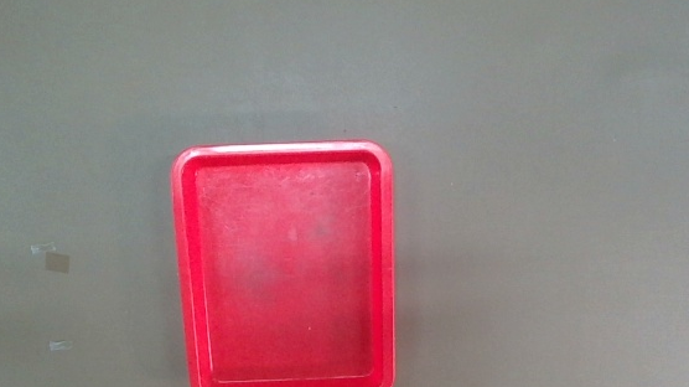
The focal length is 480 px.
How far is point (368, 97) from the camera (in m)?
0.586
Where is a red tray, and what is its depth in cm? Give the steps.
Position in the image: (285, 225)
Edge pixels: (180, 278), (393, 271)
Span in pixels = √((393 - 180)² + (278 - 271)²) = 213 px
Actual span ≈ 26.4 cm
Distance from the camera = focal length × actual span / span in pixels = 480 × 26.4 / 213 = 59.5 cm
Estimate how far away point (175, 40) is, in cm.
57.2
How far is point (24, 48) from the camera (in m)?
0.571
